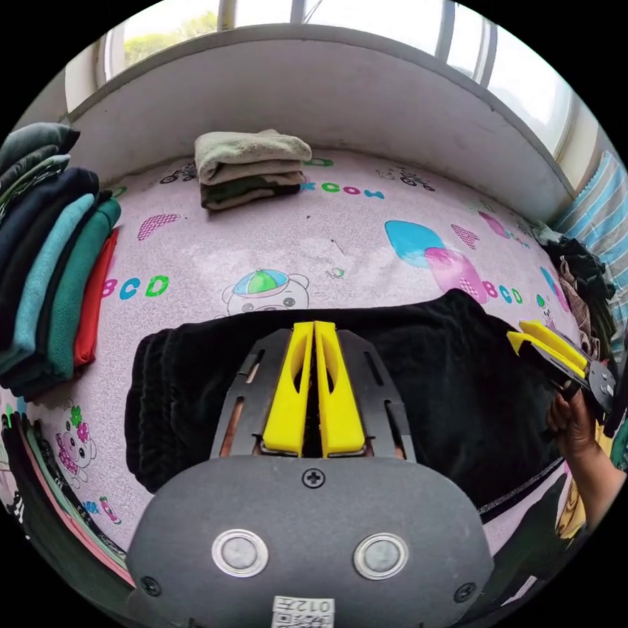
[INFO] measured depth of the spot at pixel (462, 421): 18.7 centimeters.
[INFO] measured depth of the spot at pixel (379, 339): 24.7 centimeters.
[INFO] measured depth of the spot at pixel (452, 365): 22.8 centimeters.
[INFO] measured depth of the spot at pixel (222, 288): 28.3 centimeters.
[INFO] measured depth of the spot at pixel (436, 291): 32.2 centimeters.
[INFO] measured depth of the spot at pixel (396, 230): 39.7 centimeters.
